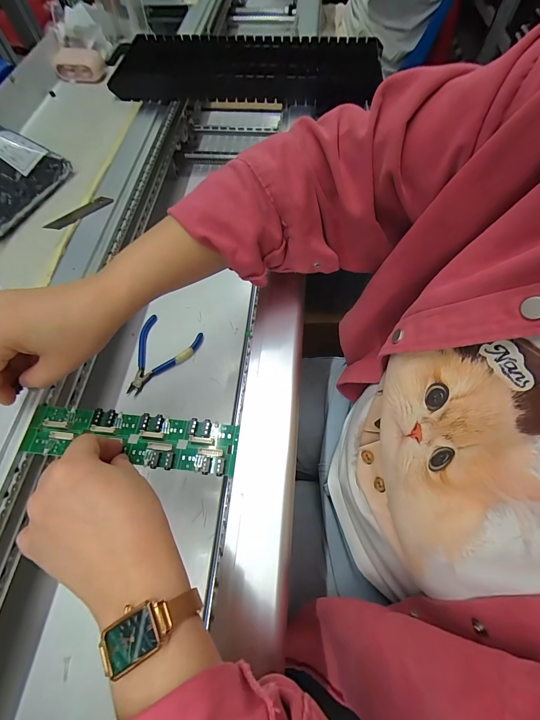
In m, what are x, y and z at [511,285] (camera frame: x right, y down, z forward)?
(0.137, -0.042, 0.181)

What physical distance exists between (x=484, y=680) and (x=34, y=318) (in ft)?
0.997

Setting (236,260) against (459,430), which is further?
(236,260)

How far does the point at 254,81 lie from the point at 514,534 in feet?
1.973

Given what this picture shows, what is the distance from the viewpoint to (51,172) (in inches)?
15.38

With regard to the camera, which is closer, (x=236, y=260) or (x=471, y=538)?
(x=471, y=538)

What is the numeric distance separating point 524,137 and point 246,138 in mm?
566

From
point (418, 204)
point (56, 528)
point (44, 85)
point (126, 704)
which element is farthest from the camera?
point (44, 85)

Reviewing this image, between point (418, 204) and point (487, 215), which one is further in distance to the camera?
point (418, 204)

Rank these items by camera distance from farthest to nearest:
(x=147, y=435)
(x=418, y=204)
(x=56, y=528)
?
(x=147, y=435) > (x=418, y=204) > (x=56, y=528)

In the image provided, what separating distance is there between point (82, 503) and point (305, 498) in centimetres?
33.7

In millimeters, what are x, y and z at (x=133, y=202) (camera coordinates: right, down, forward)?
(-176, -204, 412)

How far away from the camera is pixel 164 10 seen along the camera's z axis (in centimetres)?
69.1

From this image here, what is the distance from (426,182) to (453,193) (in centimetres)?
2.0

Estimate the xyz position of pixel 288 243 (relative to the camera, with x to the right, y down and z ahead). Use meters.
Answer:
(0.016, -0.100, 0.275)

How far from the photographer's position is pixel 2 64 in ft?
1.416

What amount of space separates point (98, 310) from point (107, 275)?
0.027 metres

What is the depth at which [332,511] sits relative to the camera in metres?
0.377

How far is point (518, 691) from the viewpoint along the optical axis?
0.413 feet

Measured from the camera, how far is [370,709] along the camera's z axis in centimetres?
22.8

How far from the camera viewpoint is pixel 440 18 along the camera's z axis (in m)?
1.000

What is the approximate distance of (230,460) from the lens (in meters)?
0.265

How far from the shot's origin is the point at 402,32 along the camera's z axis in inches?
37.08
